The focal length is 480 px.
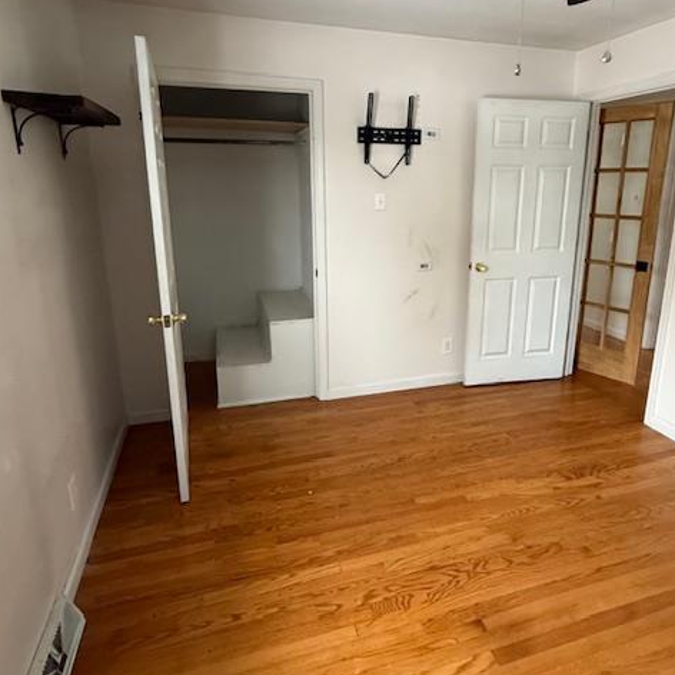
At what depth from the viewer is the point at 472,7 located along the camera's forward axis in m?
2.35

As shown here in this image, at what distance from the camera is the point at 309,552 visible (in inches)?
80.4

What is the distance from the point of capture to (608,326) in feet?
12.5

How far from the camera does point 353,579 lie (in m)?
1.90

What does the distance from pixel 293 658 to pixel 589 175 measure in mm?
3350

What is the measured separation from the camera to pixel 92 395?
2390mm

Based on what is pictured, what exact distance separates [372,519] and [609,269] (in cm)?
274

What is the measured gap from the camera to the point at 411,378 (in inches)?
138

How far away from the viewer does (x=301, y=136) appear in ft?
11.4

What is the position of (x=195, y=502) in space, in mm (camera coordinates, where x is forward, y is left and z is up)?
(2376, 662, -772)

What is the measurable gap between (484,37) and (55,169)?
257 cm

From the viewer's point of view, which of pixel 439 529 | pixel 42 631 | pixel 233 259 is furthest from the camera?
pixel 233 259

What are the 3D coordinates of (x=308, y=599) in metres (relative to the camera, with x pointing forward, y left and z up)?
(1.82, 0.10, -0.95)

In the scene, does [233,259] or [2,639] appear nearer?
[2,639]

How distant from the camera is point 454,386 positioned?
11.6ft

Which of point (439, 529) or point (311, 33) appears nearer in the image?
point (439, 529)

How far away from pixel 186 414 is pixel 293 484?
81 cm

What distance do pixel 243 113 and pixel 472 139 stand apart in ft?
6.10

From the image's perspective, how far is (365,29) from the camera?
2.74 meters

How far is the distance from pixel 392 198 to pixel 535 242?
1103 millimetres

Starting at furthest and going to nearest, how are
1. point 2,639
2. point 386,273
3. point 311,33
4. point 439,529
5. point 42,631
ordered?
point 386,273 → point 311,33 → point 439,529 → point 42,631 → point 2,639

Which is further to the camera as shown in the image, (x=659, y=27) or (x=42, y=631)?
(x=659, y=27)

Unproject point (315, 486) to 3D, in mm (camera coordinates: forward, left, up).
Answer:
(2464, 101, -741)
